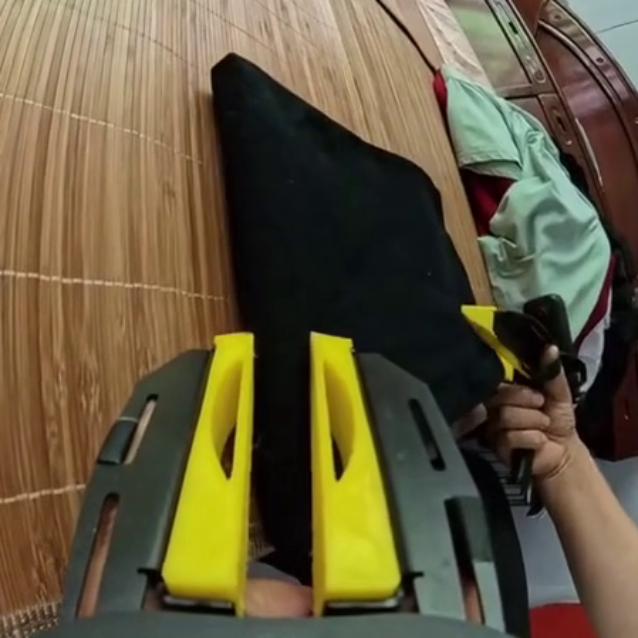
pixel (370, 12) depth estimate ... 503 mm
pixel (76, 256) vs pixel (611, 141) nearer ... Pixel (76, 256)
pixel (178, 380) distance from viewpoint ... 95 mm
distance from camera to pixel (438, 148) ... 573 mm
